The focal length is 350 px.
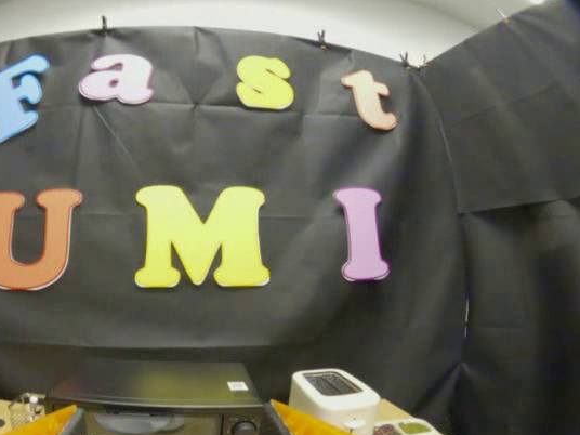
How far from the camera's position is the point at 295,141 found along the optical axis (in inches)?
42.39

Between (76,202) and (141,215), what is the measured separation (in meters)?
0.181

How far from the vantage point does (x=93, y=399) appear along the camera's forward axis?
367 mm

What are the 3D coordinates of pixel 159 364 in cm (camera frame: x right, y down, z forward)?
(-23.2, 31.2, 57.0)

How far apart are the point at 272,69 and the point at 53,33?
82.0 centimetres

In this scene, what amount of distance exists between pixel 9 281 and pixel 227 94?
2.920 ft

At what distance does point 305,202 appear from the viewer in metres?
1.014

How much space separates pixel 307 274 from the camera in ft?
3.082

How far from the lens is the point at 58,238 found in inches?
29.72

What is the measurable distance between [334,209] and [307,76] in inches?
22.31

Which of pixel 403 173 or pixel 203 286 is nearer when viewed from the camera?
pixel 203 286

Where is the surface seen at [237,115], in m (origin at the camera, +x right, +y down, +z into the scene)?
(-0.138, -0.359, 1.037)

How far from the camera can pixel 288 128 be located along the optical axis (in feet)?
3.543

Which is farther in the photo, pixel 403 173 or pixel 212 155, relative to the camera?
pixel 403 173

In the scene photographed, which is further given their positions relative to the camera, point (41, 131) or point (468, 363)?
point (468, 363)

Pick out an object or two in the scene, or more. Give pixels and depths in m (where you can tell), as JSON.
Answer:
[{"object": "white toaster", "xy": [334, 395], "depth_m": 0.530}, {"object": "divided snack dish", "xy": [405, 434], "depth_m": 0.580}, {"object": "small glass", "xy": [26, 408]}, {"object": "black toaster oven", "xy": [162, 419], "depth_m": 0.382}]

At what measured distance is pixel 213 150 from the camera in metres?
0.981

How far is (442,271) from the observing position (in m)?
1.075
